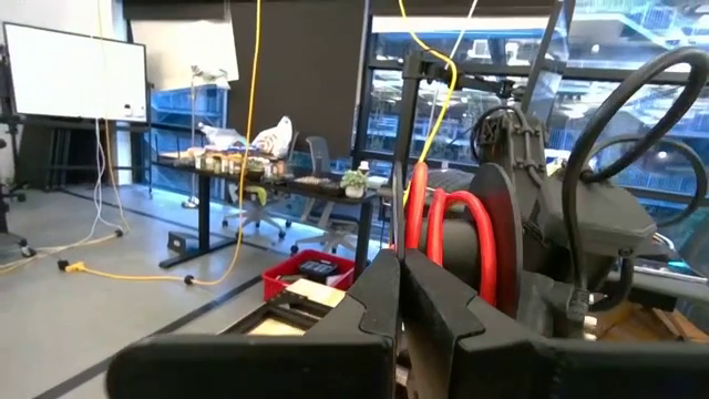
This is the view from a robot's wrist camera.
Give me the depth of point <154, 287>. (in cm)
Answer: Looks like 240.7 centimetres.
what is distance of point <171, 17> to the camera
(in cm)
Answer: The depth is 425.6 centimetres.
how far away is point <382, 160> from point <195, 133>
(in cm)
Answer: I get 241.5 centimetres.
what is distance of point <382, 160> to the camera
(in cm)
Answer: Estimated at 357.7 centimetres.
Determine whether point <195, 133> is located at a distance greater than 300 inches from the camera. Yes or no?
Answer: No
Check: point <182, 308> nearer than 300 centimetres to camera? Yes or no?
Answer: Yes
